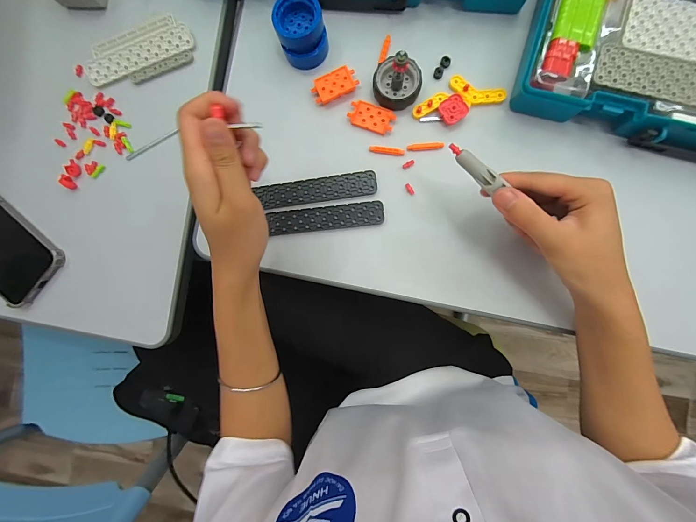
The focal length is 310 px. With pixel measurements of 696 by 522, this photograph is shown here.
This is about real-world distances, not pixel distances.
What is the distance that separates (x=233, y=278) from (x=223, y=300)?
0.087ft

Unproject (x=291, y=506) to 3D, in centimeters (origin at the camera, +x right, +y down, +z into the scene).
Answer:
(-4.4, 19.1, 24.2)

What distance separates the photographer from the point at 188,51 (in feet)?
1.140

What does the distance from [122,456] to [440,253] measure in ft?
4.215

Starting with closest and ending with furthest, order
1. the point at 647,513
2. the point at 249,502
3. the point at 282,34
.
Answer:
the point at 647,513 → the point at 249,502 → the point at 282,34

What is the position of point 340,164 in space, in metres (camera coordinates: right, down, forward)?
(-0.008, -0.104, 0.334)

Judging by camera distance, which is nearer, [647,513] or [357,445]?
[647,513]

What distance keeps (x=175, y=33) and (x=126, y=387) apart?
1.964 ft

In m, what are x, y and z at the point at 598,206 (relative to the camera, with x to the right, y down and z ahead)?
(0.189, -0.041, 0.234)

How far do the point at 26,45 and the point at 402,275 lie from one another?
1.663 ft

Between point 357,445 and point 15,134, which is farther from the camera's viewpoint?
point 15,134

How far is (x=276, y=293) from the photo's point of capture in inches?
12.84

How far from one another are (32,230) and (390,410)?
0.460m

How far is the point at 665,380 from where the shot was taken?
2.961ft

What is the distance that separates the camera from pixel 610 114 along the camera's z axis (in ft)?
0.946

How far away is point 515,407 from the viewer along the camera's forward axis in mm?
272

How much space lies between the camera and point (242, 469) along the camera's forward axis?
29.4 centimetres

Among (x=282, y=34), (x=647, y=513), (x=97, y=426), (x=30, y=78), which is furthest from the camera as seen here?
(x=97, y=426)

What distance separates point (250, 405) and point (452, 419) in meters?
0.199

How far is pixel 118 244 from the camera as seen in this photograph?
37.7 centimetres

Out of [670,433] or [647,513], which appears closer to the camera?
[647,513]

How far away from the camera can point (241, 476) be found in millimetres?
288

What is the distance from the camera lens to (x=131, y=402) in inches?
23.58
